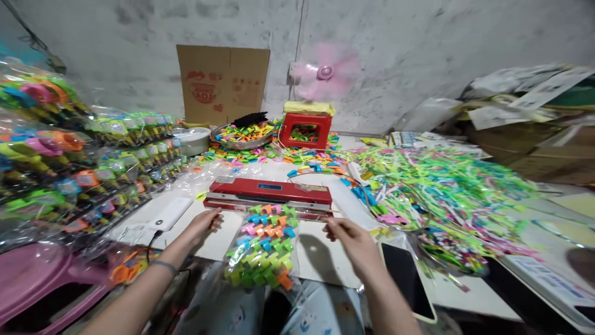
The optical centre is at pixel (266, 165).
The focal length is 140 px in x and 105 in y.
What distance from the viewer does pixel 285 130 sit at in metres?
0.850

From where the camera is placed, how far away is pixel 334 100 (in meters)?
1.009

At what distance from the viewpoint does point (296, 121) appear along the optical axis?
31.48 inches

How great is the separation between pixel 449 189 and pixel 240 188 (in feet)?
2.736

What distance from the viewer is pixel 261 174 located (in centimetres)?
68.7

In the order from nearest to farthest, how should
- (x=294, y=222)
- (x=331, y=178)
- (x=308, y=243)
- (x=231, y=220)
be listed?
(x=294, y=222), (x=308, y=243), (x=231, y=220), (x=331, y=178)

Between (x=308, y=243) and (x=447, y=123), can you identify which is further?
(x=447, y=123)

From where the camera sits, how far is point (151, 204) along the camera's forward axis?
551 millimetres

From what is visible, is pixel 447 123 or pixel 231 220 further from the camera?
pixel 447 123

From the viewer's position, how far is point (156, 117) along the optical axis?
0.528m

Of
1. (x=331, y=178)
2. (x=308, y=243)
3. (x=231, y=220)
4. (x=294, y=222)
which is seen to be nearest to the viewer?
(x=294, y=222)

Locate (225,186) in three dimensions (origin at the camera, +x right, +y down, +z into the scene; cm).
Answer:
(-15.1, 10.5, 53.6)

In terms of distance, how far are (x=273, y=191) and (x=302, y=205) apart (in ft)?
0.375

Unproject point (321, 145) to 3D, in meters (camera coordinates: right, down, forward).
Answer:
(0.341, -0.164, 0.887)

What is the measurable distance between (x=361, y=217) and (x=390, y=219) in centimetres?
9.2

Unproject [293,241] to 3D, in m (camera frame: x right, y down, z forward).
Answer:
(0.065, 0.236, 0.338)

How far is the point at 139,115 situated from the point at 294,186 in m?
0.618

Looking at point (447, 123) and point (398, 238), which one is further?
point (447, 123)

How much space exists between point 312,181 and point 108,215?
29.87 inches

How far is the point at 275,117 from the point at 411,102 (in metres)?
0.946

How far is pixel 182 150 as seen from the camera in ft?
2.150

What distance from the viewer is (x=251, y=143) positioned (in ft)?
2.611

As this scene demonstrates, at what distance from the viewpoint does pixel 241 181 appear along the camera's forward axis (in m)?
0.571
